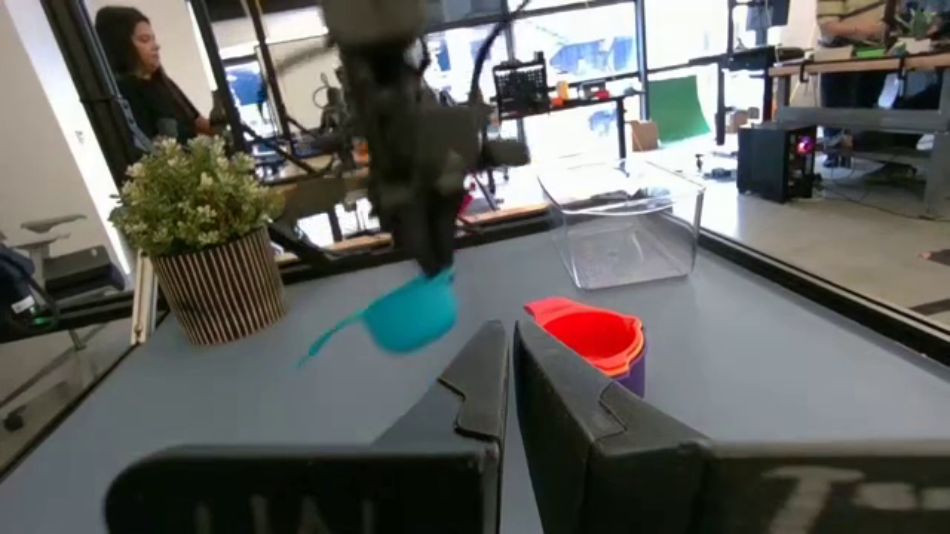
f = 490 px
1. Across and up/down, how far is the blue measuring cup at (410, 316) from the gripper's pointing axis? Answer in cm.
6 centimeters left / 9 centimeters down
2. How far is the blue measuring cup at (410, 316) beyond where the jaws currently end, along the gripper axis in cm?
21 centimeters
